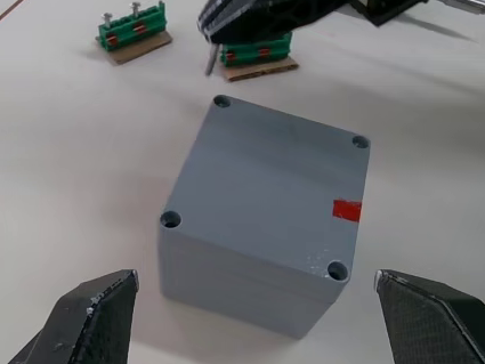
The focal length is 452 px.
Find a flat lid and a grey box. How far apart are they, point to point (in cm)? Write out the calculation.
Flat lid: pixel (260, 180), depth ≈ 17.5 cm
Grey box: pixel (239, 290), depth ≈ 18.0 cm
Offset in the image plane ≈ 4.4 cm
Depth offset = 18.0 − 17.5 = 0.5 cm
Total distance = √(offset in the image plane² + depth offset²) = √(4.4² + 0.5²) = 4.4 cm
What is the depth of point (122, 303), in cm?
8.6
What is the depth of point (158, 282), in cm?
20.8
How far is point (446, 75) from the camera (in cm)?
31.4
